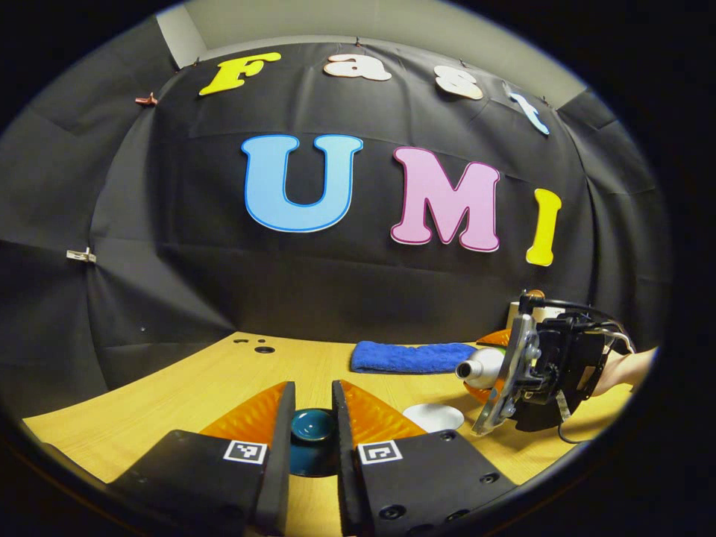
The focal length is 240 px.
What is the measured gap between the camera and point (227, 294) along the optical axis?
0.635m

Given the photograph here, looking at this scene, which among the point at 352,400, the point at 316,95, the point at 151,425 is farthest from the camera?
the point at 316,95

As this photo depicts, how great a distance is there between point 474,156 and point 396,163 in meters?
0.308

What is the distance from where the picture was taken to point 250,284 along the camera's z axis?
644mm

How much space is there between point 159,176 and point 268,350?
0.675m

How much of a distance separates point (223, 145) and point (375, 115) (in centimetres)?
48.3

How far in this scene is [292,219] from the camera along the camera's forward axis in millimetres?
610

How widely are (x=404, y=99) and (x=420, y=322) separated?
2.814 ft

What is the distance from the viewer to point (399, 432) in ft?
0.257

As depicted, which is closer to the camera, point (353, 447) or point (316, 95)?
point (353, 447)

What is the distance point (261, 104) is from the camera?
560mm

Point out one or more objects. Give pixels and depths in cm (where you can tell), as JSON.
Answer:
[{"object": "folded blue towel", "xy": [412, 356], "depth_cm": 57.6}, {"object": "wooden table", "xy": [189, 387], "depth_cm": 28.7}, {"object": "dark blue teacup lid", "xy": [313, 427], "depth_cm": 10.0}, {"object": "cream box", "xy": [550, 313]}, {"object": "white teacup", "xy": [432, 418]}, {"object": "bottle", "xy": [480, 368], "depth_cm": 25.3}]

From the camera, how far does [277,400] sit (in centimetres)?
10.4

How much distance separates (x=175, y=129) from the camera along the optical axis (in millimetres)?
479

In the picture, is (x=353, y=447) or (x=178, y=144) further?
(x=178, y=144)

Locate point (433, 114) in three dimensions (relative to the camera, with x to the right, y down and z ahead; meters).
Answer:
(0.294, -0.605, 0.651)

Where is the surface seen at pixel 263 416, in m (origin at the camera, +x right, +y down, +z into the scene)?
(-0.040, 0.078, 0.086)

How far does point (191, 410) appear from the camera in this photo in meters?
0.223
